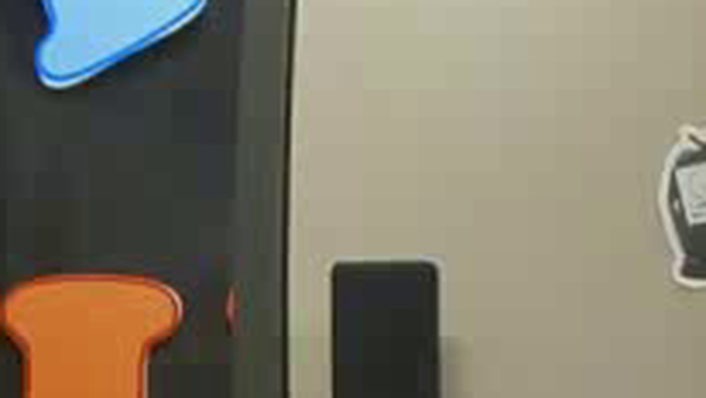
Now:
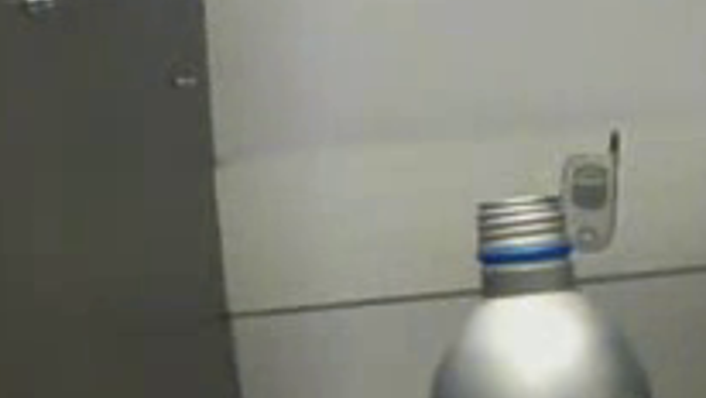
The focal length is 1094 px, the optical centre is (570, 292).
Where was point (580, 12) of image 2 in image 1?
out of view
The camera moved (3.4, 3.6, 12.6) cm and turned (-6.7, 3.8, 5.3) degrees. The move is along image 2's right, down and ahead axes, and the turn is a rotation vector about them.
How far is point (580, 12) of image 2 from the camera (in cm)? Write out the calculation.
Match in image 1: out of view, so can't triangulate
Depth by eye ≈ 49.6 cm
